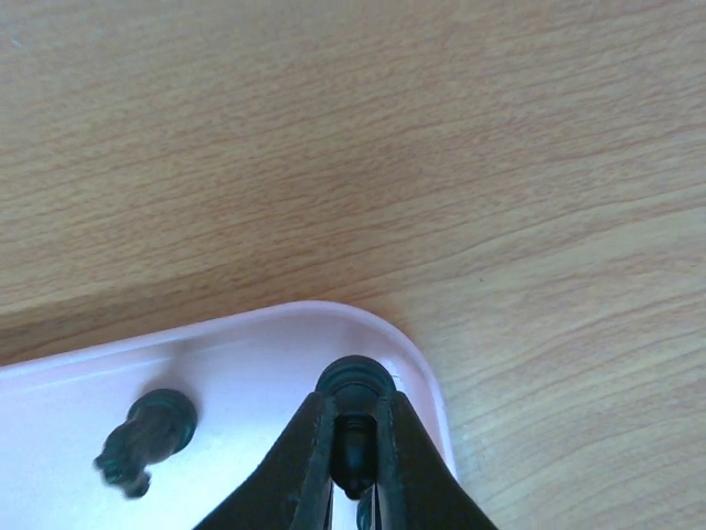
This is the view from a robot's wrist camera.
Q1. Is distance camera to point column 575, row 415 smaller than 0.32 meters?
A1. Yes

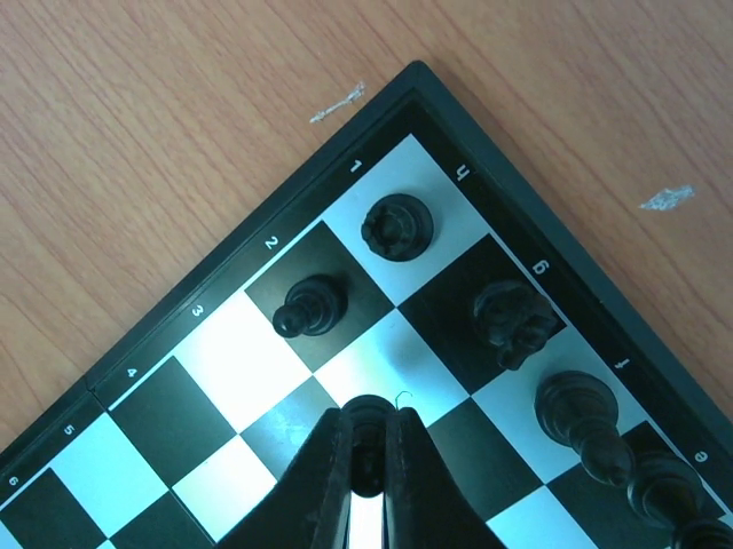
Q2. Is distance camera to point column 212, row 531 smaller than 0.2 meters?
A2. Yes

